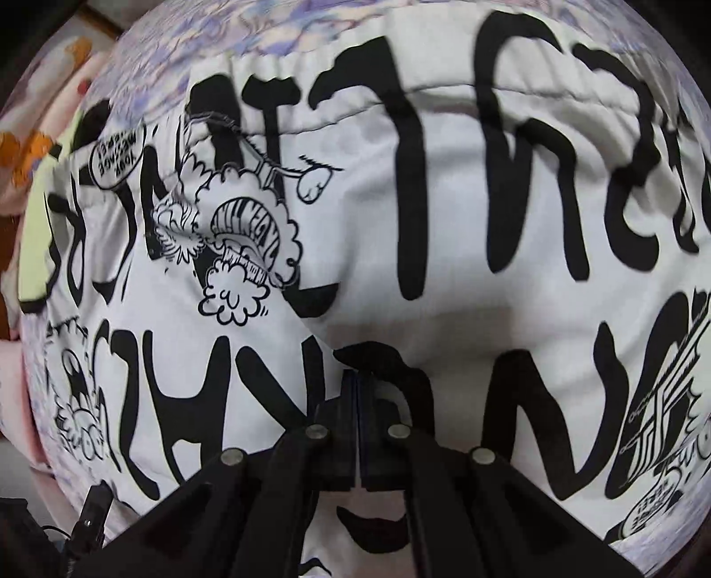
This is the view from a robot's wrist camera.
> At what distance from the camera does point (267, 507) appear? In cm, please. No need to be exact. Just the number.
5
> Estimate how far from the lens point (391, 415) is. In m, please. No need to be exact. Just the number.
0.09
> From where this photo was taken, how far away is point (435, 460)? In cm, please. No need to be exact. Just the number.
6
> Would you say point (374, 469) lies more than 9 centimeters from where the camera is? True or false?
False.
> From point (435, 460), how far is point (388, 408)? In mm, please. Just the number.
34
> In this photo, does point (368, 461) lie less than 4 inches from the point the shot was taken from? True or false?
True.
